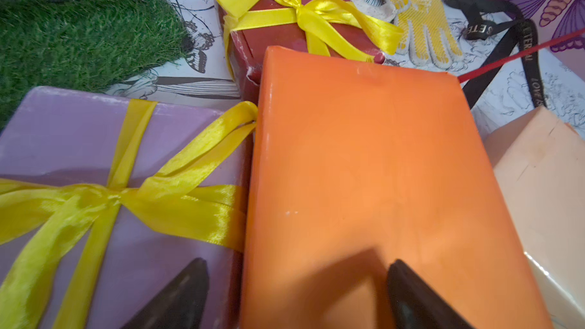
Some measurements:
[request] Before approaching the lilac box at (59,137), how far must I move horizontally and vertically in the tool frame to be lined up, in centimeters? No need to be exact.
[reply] The in-plane displacement from the gripper axis to the lilac box at (59,137) amounts to 13 cm left and 4 cm up.
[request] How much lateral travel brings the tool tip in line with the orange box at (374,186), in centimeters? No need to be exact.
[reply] Measured left/right from the fingertips, the orange box at (374,186) sits 4 cm right.
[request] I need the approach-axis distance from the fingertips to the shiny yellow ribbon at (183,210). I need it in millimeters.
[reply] The axial distance from the jaws to the shiny yellow ribbon at (183,210) is 26 mm.
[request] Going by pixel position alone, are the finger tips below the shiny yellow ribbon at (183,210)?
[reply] Yes.
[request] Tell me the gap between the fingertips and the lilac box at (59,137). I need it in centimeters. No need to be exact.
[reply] The lilac box at (59,137) is located 15 cm from the end effector's fingertips.
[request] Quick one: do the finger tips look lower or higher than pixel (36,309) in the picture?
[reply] In the picture, the finger tips appear higher than pixel (36,309).
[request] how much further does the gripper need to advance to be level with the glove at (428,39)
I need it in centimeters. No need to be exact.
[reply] The fingertips would draw even with the glove at (428,39) after a forward move of 32 cm.
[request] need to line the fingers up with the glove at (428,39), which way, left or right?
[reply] The side of the gripper that the glove at (428,39) is on is the right.
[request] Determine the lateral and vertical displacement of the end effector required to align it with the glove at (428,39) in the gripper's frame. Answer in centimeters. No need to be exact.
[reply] To line the gripper up with the glove at (428,39) in its own frame, it should move 21 cm right and 8 cm up.
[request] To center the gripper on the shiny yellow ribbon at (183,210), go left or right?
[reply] To grasp the shiny yellow ribbon at (183,210), the jaws have to slide left.
